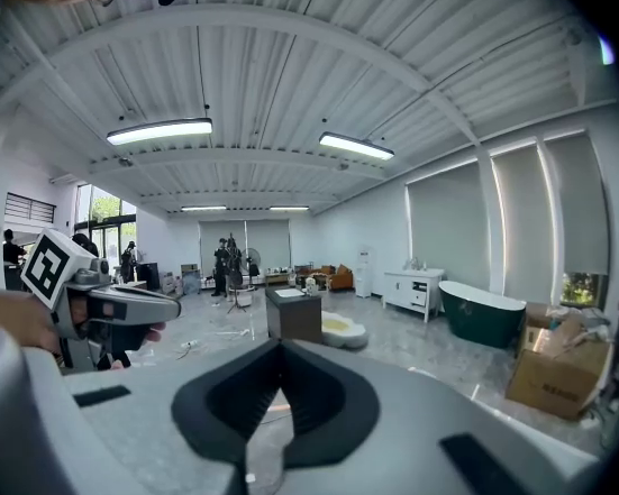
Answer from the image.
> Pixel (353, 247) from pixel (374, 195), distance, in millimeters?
1558 mm
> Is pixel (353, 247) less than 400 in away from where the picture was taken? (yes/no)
yes
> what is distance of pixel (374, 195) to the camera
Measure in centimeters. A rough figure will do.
419 cm
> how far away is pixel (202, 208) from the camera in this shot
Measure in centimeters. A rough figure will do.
393 cm
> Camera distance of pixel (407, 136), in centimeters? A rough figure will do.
228 cm
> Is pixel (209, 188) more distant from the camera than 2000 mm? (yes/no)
yes
